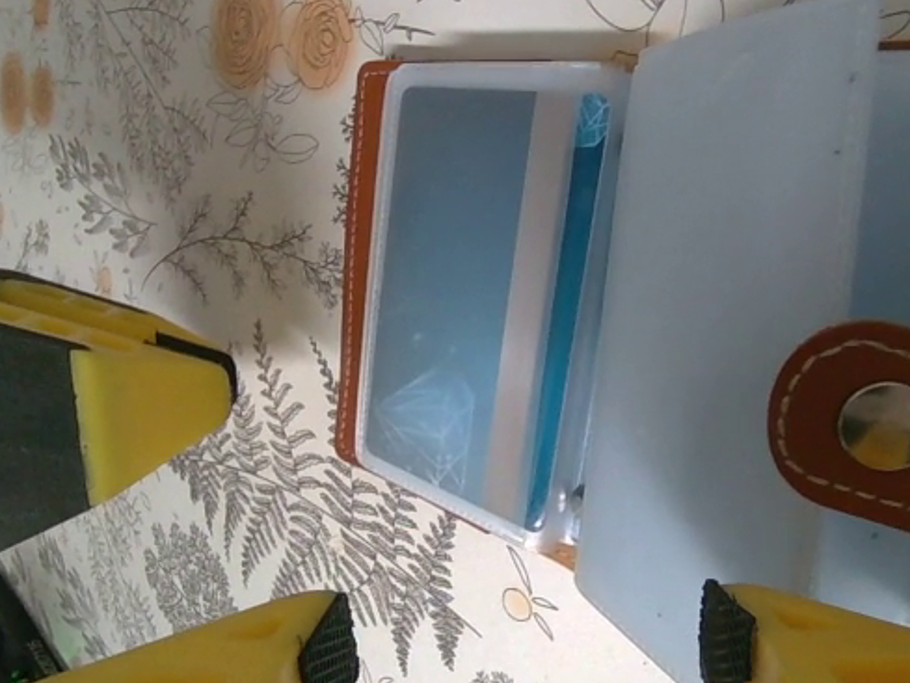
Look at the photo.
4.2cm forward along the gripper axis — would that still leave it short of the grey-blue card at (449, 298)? Yes.
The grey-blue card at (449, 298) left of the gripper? Yes.
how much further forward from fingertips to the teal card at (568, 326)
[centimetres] 5.8cm.
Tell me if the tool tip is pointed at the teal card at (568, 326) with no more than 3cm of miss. Yes.
